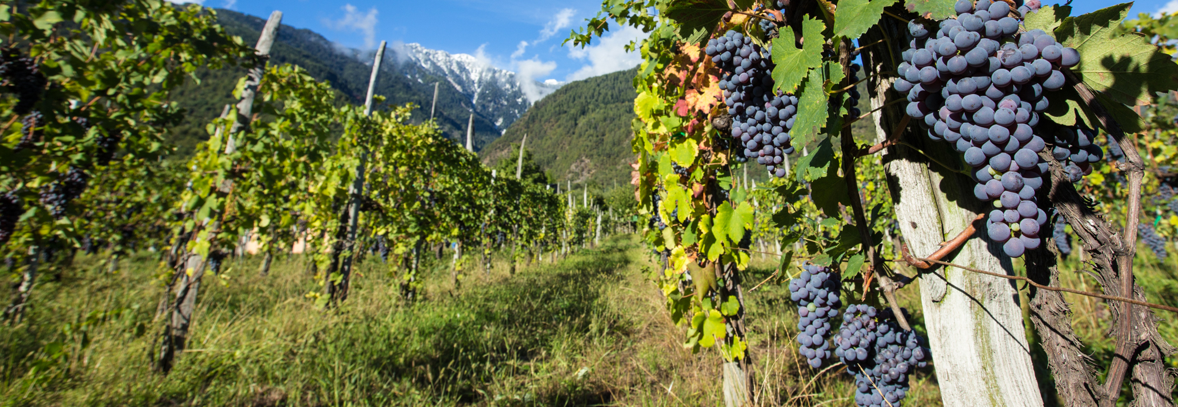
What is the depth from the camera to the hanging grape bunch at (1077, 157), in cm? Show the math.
Edges: (1077, 126), (1077, 181)
Actual size across the view ≈ 9.0 cm
Apparent size = 181 - 126 = 55 px
Focal length ≈ 410 px
Depth = focal length · actual size / apparent size = 410 · 9.0 / 55 = 67.1 cm
